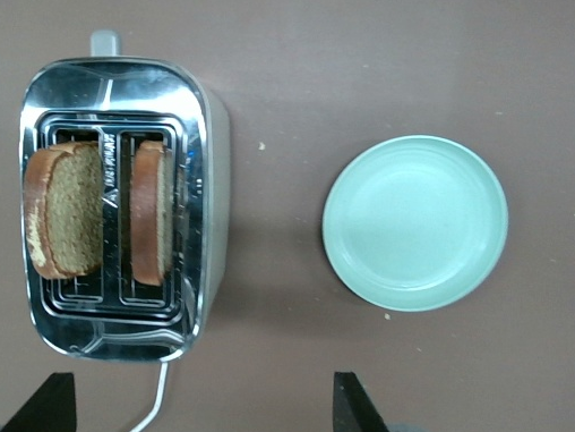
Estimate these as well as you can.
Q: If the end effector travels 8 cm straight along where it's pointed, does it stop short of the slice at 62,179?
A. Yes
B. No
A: A
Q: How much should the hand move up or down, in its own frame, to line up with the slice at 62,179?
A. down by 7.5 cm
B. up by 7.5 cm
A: B
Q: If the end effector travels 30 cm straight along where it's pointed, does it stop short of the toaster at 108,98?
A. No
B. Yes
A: A
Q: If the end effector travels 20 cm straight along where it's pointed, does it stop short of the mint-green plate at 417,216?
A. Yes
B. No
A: A
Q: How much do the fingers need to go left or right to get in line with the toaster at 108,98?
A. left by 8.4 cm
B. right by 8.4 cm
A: A
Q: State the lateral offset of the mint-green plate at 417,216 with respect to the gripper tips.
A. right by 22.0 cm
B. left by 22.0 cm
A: A
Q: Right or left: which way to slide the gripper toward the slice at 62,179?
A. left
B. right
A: A
